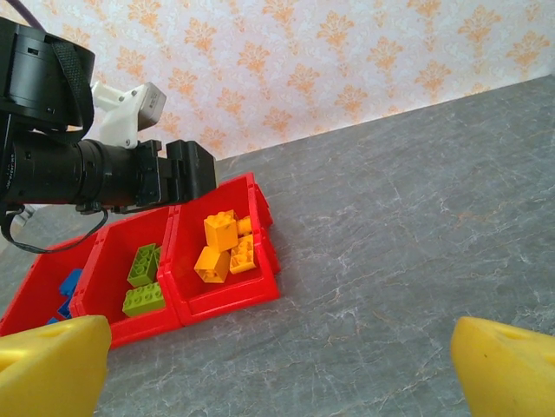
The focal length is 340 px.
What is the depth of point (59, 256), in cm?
52.4
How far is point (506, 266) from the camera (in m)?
0.34
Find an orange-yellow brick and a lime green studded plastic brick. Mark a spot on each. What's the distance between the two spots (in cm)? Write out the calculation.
Orange-yellow brick: at (220, 226), depth ≈ 46.7 cm
Lime green studded plastic brick: at (145, 299), depth ≈ 44.8 cm
Offset across the image ≈ 13.7 cm
Depth offset = 46.7 − 44.8 = 1.9 cm
Distance = √(offset across the image² + depth offset²) = √(13.7² + 1.9²) = 13.8 cm
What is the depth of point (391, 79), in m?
0.59
